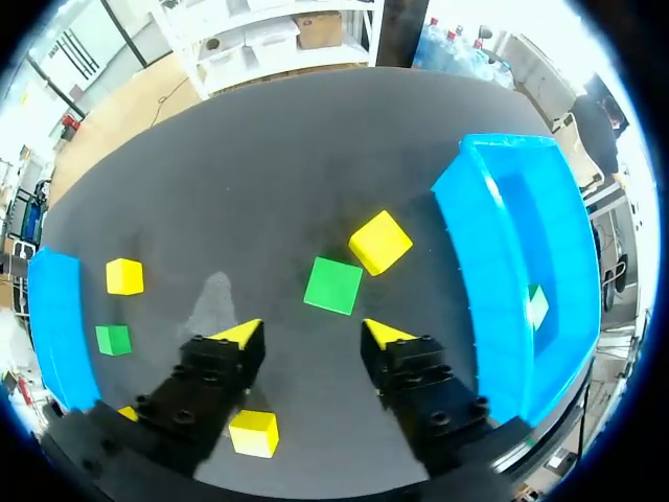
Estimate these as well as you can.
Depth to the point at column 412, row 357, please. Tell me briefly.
2.7 in.
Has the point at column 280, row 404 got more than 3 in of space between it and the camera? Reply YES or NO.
YES
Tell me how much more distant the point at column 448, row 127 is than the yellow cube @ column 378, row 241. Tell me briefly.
The point at column 448, row 127 is farther by 2.2 in.
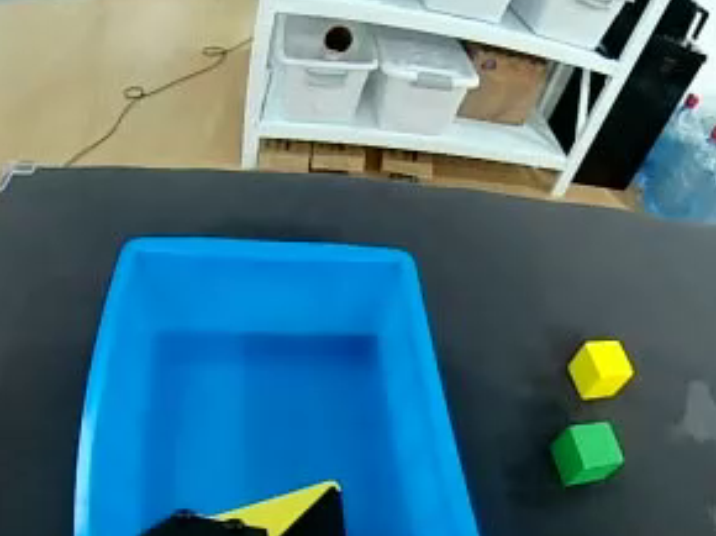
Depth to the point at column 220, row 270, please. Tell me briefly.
11.4 in.
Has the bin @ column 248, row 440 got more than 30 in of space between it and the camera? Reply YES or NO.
NO
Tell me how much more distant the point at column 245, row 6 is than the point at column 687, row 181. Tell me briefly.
The point at column 245, row 6 is farther by 34.0 in.
